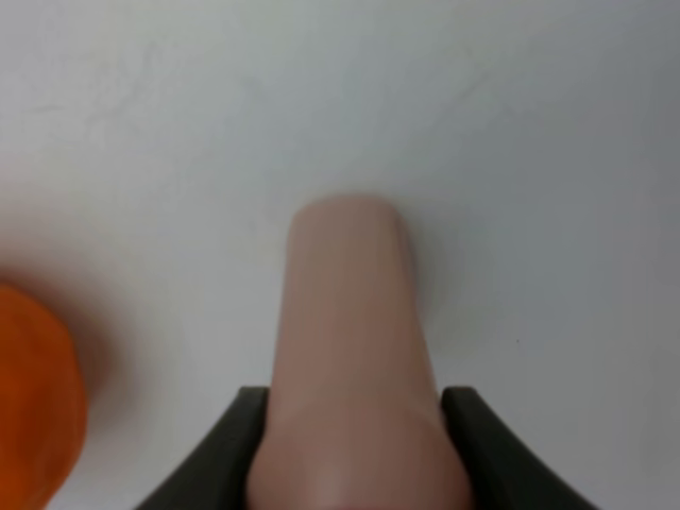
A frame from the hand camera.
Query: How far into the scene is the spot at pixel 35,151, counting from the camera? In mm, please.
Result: 153mm
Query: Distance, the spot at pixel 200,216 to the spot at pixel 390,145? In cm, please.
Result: 5.0cm
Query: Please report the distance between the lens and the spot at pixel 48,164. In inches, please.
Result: 6.1in
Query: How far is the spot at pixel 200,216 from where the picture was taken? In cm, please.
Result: 15.9cm
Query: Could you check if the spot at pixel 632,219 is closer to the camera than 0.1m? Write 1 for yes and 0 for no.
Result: 0
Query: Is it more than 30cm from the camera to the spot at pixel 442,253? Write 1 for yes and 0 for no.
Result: 0
